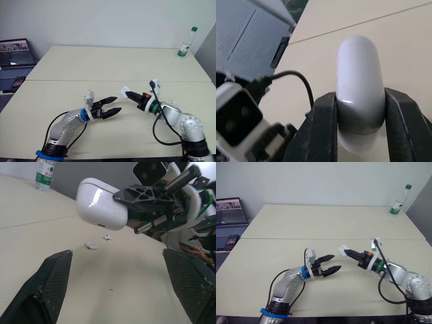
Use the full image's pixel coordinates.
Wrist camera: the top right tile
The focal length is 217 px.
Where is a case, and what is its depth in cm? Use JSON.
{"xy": [358, 91], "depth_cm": 8.6}
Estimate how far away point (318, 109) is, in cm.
7.7
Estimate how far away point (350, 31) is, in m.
0.420
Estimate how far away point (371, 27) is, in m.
0.369
